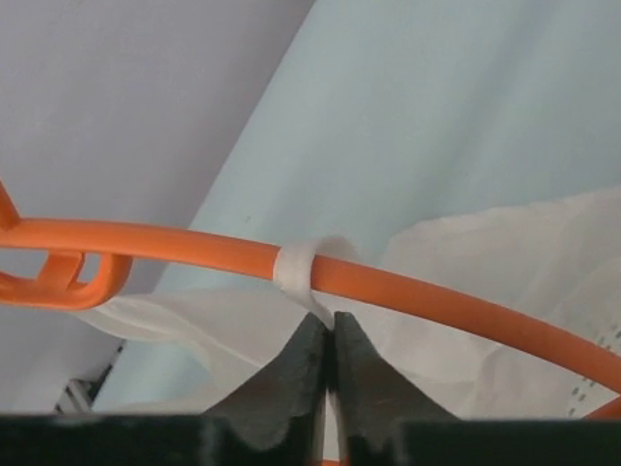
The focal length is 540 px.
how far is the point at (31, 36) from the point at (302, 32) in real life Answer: Best guess: 0.327 m.
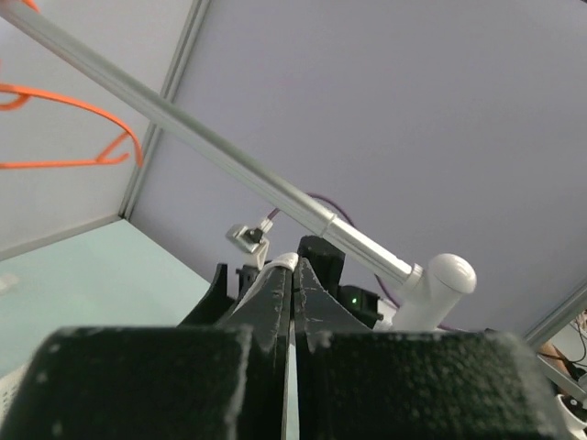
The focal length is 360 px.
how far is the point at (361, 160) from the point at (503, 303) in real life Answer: Best guess: 0.454 m.
